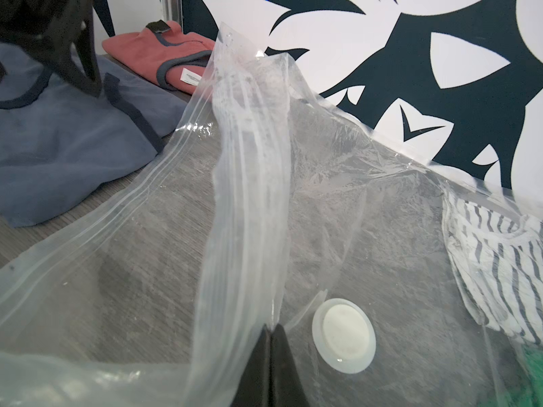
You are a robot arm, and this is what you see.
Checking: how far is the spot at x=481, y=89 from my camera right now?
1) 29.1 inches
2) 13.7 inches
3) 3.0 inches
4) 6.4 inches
2
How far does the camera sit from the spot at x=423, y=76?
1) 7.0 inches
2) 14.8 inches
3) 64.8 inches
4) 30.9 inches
2
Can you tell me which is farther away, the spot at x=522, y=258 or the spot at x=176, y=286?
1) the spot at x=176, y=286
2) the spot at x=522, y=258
2
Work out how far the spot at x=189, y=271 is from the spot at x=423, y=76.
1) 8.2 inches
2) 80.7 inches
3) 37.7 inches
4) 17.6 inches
4
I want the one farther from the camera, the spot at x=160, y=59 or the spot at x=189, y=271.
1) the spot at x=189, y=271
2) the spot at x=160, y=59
2
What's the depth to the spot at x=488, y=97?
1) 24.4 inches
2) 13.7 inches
2
